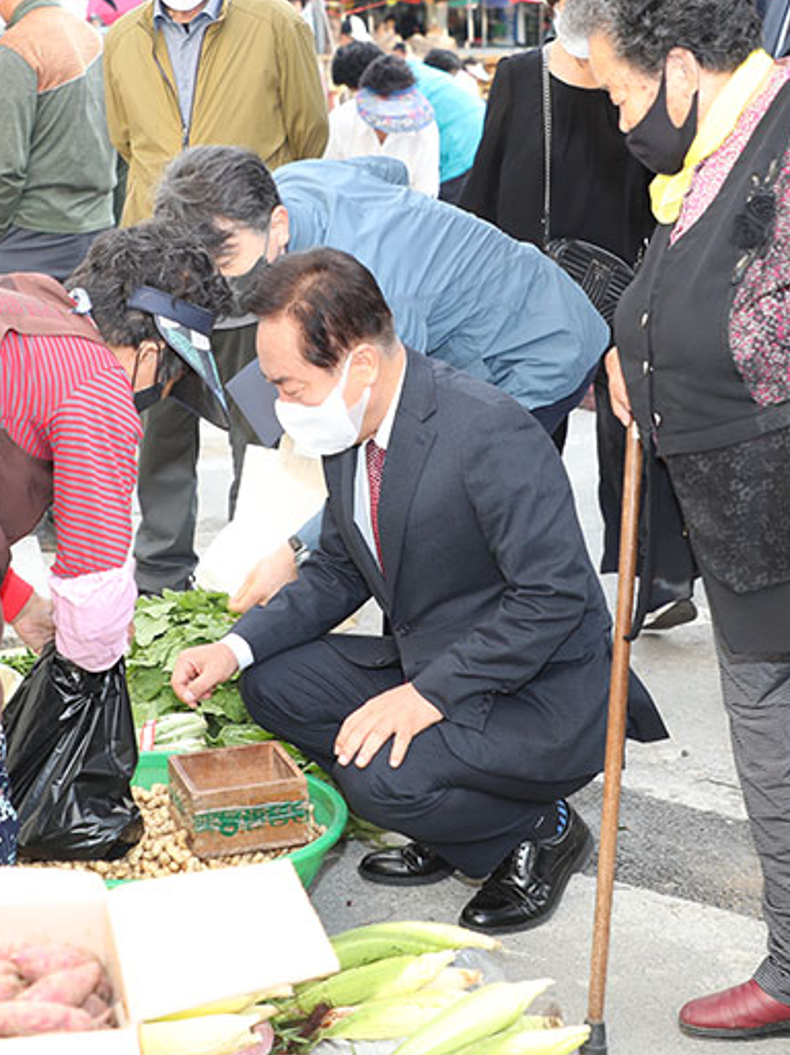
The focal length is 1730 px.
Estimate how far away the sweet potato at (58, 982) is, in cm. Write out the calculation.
Edges: (20, 998), (104, 973)
True size ≈ 9.8 cm
Apparent size = √((104 − 20)² + (998 − 973)²) = 88 px
Depth = focal length × true size / apparent size = 1730 × 9.8 / 88 = 192.7 cm
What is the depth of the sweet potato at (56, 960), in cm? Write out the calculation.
Edges: (18, 973), (88, 950)
True size ≈ 8.5 cm
Apparent size = √((88 − 18)² + (973 − 950)²) = 74 px
Depth = focal length × true size / apparent size = 1730 × 8.5 / 74 = 198.7 cm
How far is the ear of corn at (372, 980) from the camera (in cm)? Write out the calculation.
Edges: (290, 1002), (452, 961)
True size ≈ 24.9 cm
Apparent size = √((452 − 290)² + (1002 − 961)²) = 167 px
Depth = focal length × true size / apparent size = 1730 × 24.9 / 167 = 257.9 cm
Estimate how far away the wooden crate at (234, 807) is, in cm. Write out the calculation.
Edges: (175, 809), (308, 788)
True size ≈ 27.2 cm
Apparent size = √((308 − 175)² + (809 − 788)²) = 135 px
Depth = focal length × true size / apparent size = 1730 × 27.2 / 135 = 348.6 cm
